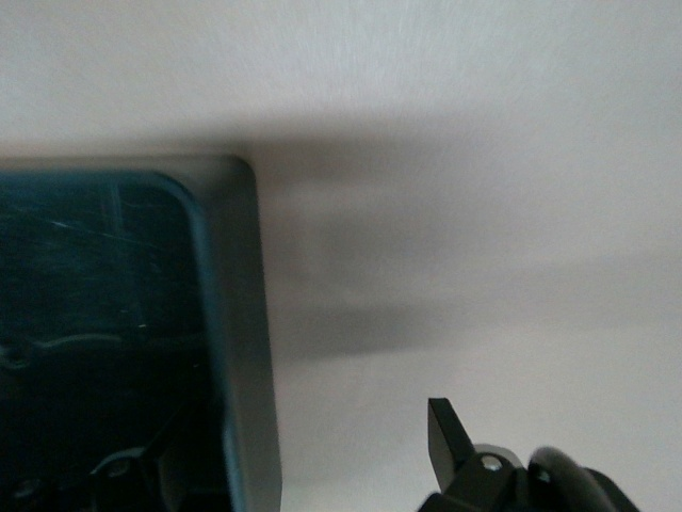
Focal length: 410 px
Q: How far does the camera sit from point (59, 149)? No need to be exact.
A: 0.19 m
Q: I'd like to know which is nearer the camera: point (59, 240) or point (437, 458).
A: point (437, 458)
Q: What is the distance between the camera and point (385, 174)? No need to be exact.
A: 0.20 m
